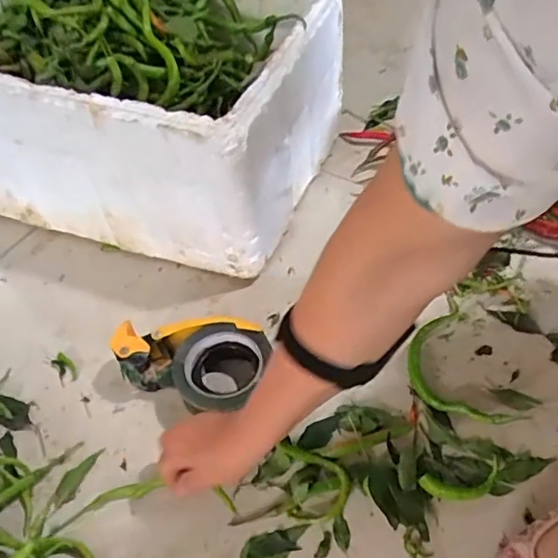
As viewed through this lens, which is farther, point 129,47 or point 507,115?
point 129,47

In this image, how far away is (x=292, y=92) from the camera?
2.201ft

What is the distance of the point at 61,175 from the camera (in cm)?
71.2

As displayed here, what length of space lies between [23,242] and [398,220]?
65.8 cm

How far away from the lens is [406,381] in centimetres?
62.4

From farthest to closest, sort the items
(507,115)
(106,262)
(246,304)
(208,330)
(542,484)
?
(106,262)
(246,304)
(208,330)
(542,484)
(507,115)

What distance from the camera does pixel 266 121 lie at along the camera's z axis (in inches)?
24.20

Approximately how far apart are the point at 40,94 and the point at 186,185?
0.176 metres

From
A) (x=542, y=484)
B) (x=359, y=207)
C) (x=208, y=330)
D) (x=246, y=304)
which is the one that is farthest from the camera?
(x=246, y=304)

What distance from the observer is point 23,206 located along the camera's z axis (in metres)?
0.796

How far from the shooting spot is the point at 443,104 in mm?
241

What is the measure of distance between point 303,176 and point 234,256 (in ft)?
0.609

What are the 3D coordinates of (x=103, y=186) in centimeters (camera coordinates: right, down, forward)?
(-20.8, -10.8, 70.4)

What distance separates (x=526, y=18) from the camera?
18.1 cm

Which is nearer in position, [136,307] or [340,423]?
[340,423]

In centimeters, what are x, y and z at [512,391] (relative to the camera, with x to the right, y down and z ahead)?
(25.9, 12.5, 60.2)

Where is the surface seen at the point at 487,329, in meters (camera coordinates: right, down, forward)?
(0.249, 0.062, 0.657)

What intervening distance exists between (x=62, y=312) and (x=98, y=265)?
0.088m

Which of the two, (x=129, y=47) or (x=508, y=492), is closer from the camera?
(x=508, y=492)

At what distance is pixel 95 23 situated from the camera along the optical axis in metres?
0.725

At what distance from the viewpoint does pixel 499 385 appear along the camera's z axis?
60.9cm

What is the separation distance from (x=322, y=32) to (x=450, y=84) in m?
0.528

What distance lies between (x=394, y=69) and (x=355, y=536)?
83.3cm
